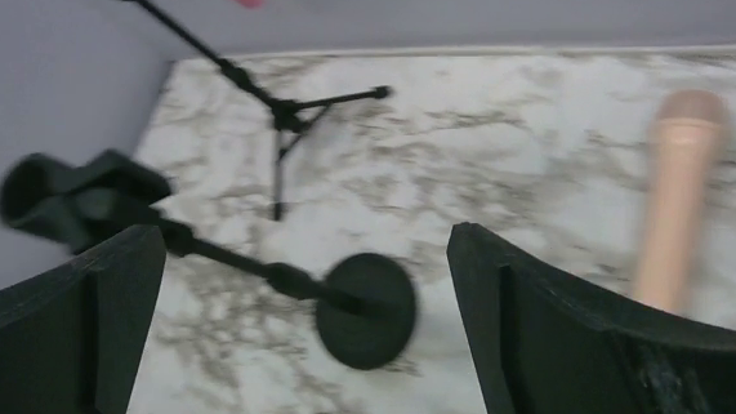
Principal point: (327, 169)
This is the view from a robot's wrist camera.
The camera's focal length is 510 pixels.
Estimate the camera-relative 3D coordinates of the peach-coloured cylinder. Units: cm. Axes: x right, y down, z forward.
(26.8, -3.5, 36.8)
